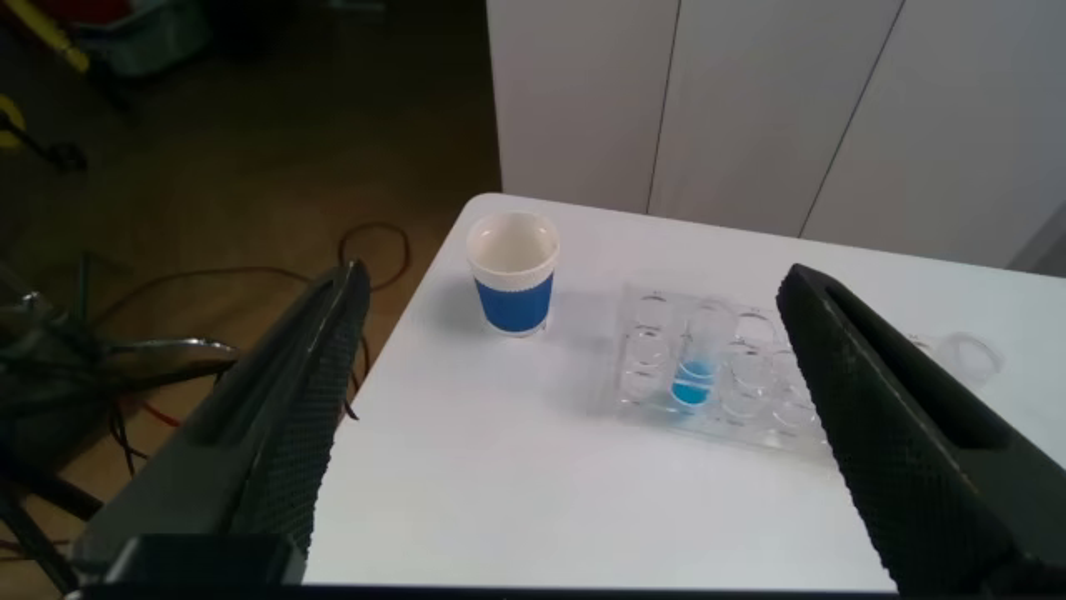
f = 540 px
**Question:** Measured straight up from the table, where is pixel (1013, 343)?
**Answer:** 0mm

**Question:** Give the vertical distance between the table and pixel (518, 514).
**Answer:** 0mm

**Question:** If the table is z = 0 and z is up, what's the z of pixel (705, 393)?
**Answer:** 45mm

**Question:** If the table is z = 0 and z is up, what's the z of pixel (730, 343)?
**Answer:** 64mm

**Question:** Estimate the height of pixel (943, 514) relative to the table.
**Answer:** 314mm

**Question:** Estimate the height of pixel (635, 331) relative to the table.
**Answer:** 66mm

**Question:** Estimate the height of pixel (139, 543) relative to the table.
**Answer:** 328mm

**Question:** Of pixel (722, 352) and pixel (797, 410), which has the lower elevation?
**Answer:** Pixel (797, 410)

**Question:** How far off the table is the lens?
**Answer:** 390mm

